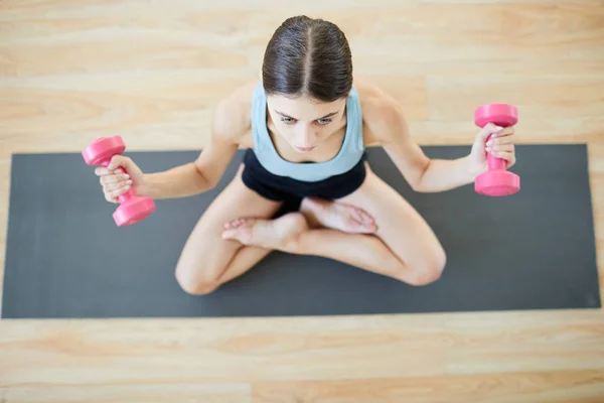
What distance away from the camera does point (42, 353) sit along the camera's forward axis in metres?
1.68

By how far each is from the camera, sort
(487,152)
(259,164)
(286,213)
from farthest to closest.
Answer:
(286,213)
(259,164)
(487,152)

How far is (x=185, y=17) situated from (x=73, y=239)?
840mm

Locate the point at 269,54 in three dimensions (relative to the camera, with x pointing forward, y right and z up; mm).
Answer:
(959, -59, 264)

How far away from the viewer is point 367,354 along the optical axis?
1.67 metres

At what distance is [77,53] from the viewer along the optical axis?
1.84 meters

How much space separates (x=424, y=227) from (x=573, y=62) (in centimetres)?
85

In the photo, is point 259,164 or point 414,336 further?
point 414,336

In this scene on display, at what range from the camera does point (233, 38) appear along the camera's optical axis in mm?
1838

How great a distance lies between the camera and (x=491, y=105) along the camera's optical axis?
1.07 m

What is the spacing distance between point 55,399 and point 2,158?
80 centimetres

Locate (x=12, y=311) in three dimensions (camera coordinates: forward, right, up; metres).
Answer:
(1.69, -0.92, -0.35)

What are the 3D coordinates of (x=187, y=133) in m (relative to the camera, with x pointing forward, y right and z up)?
(1.77, -0.38, 0.23)

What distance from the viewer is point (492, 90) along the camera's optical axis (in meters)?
1.83

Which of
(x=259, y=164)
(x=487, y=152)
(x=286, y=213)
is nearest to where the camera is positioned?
(x=487, y=152)

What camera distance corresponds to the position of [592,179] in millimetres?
1754

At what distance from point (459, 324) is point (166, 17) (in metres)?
1.42

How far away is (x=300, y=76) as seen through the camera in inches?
36.4

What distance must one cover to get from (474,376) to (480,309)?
0.21 metres

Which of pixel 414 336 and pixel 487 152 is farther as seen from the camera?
pixel 414 336

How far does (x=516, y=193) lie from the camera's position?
5.69 feet

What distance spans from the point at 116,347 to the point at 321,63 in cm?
119

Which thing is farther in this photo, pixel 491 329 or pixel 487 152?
pixel 491 329
